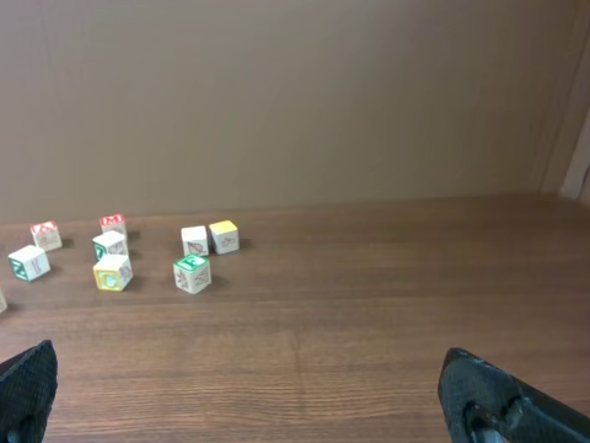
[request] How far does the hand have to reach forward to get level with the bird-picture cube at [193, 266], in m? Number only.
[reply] 0.303
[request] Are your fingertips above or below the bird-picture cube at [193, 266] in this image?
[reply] below
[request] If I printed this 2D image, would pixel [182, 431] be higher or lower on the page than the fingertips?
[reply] lower
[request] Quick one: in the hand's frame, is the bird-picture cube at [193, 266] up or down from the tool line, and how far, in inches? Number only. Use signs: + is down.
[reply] 6.1
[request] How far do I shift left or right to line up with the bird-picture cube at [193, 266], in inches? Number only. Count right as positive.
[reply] -2.4
